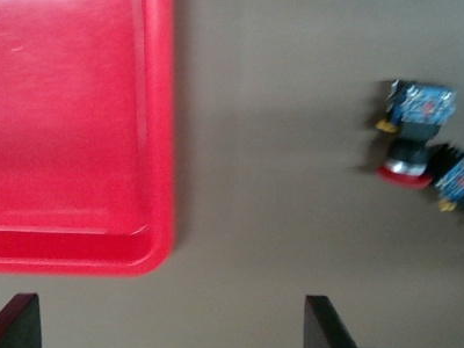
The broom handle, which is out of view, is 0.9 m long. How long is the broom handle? 0.9 m
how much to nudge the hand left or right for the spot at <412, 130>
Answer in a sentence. To line the gripper up with the spot at <412, 130>, it needs to move 16.2 centimetres right.
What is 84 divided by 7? 84 divided by 7 is 12.
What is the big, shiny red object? A plastic tray
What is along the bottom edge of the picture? Two dark gripper fingertips
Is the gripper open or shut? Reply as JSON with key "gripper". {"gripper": "open"}
